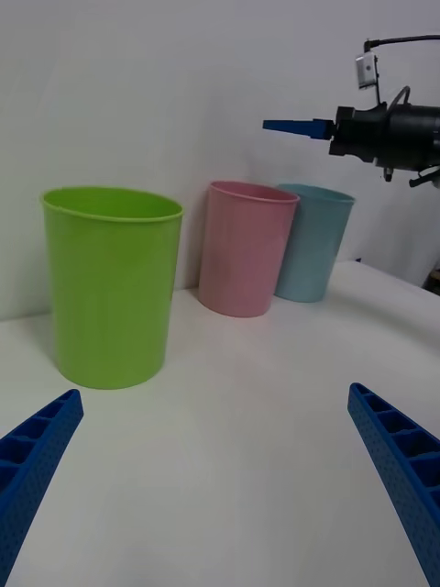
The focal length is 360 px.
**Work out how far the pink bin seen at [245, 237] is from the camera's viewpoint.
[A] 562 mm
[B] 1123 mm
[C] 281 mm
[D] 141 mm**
[A]

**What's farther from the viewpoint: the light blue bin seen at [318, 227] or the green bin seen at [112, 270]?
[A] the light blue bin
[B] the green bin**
[A]

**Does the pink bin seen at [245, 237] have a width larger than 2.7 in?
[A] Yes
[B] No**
[A]

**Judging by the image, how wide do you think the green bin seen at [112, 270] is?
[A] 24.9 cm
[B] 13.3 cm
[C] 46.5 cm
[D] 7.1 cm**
[B]

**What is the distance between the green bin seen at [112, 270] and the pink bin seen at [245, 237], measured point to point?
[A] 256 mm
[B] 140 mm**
[A]

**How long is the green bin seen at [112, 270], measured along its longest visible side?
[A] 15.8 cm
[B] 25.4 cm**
[B]

